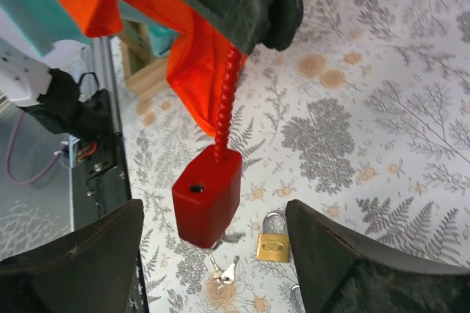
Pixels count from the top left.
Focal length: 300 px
[request] If the hand keeps moving straight where it points, how far until the fingertips are level with the key located at <229, 276> (mm)? Reply in plain English.
[reply] The forward distance from the fingertips along the tool axis to the key located at <229, 276> is 52mm.
[request] distance gripper fingertips→the short brass padlock (mm)? Reply in plain English.
[reply] The separation between the fingertips and the short brass padlock measures 218mm.
[request] Tell me which way, left or right, the TCP should go for the key located at <229, 276>. Reply in plain English.
[reply] To line up with the key located at <229, 276>, the gripper must shift right.
[request] The distance from the gripper fingertips to the red lock located at <206, 187> is what (mm)? Reply in plain English.
[reply] Measured from the fingertips, the red lock located at <206, 187> is 39mm away.
